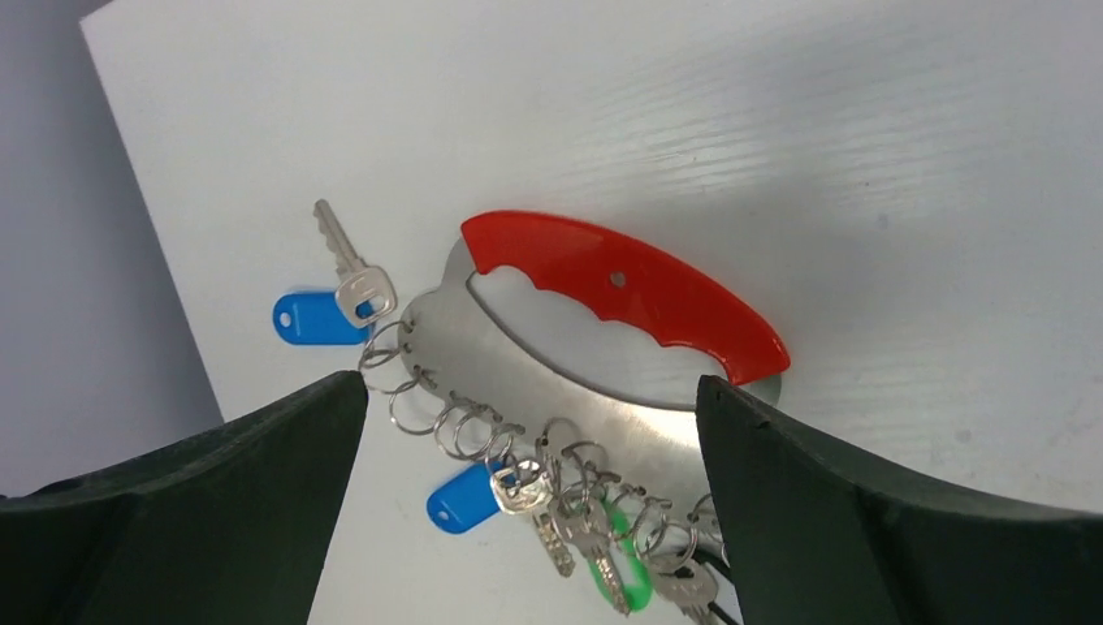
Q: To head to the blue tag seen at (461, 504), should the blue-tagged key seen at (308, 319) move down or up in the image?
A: down
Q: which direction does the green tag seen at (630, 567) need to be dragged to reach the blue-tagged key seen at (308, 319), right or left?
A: left
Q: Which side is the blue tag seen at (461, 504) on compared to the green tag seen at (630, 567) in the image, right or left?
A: left
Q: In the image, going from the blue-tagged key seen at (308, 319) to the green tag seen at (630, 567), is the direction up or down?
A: down
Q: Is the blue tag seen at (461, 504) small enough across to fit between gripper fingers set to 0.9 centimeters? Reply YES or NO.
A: NO
